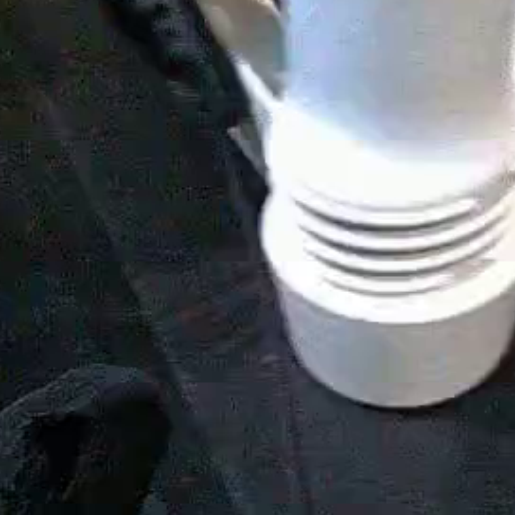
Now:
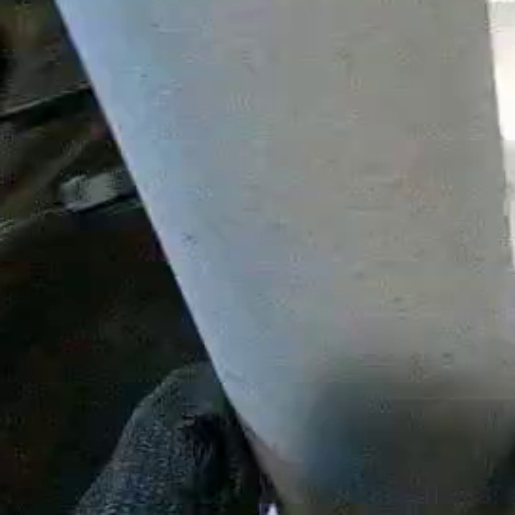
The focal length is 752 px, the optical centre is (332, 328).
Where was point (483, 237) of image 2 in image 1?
moved
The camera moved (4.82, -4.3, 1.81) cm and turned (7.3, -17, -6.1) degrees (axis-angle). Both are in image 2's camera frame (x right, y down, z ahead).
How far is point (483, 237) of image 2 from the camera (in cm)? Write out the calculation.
Match in image 1: it moved, so can't triangulate
Depth by eye ≈ 7.5 cm
